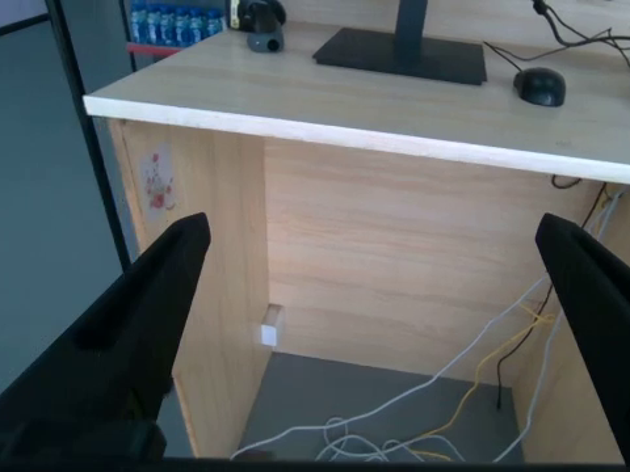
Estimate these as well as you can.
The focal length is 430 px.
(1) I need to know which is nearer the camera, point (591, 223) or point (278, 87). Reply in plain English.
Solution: Going with point (278, 87).
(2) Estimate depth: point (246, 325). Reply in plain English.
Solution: 91.6 centimeters or so.
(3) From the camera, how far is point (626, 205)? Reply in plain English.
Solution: Point (626, 205) sits about 73.1 centimeters away.
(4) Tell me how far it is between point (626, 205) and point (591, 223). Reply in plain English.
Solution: Around 8.3 centimeters.
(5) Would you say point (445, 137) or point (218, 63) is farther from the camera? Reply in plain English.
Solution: It's point (218, 63).
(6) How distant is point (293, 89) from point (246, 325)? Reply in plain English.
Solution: Around 59.7 centimeters, point to point.
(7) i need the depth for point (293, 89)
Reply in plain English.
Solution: Somewhere near 44.1 centimeters.
